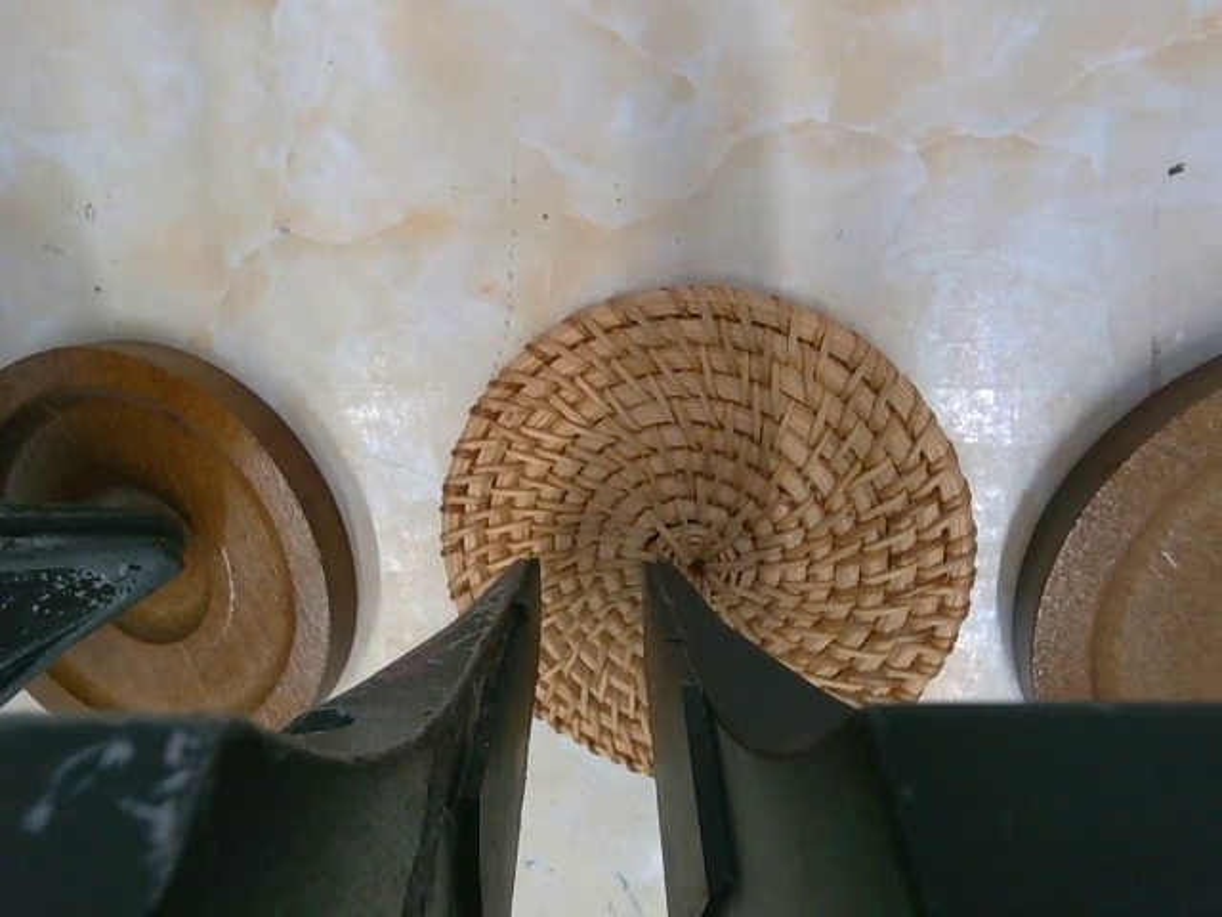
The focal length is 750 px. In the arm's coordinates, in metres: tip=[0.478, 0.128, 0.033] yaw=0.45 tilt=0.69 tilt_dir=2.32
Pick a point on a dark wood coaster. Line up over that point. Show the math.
Dark wood coaster: at (210, 516)
Where the gripper would land: (599, 556)
Error right in the image ≈ -0.091 m
Error up in the image ≈ 0.002 m
Image right, in the arm's axes = (cos(yaw), sin(yaw)) = (cos(0.45), sin(0.45)) = (0.900, 0.435)
Image up, in the arm's axes = (-sin(yaw), cos(yaw)) = (-0.435, 0.900)
Move = error right * image right + error up * image up = -0.091 * (0.900, 0.435) + 0.002 * (-0.435, 0.900) = (-0.083, -0.038) m
Goal = tip + move = (0.478, 0.128) + (-0.083, -0.038) = (0.395, 0.090) m
Distance to move = sqrt((-0.083)^2 + (-0.038)^2) = 0.091 m
Lined up before the move (within 0.02 m)? 0.091 >= 0.02, so no
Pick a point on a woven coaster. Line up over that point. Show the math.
Woven coaster: at (713, 516)
Where the gripper would land: (599, 556)
Error right in the image ≈ 0.023 m
Error up in the image ≈ 0.010 m
Image right, in the arm's axes = (cos(yaw), sin(yaw)) = (cos(0.45), sin(0.45)) = (0.900, 0.435)
Image up, in the arm's axes = (-sin(yaw), cos(yaw)) = (-0.435, 0.900)
Move = error right * image right + error up * image up = 0.023 * (0.900, 0.435) + 0.010 * (-0.435, 0.900) = (0.016, 0.019) m
Goal = tip + move = (0.478, 0.128) + (0.016, 0.019) = (0.494, 0.147) m
Distance to move = sqrt(0.016^2 + 0.019^2) = 0.025 m
Lined up before the move (within 0.02 m)? 0.025 >= 0.02, so no
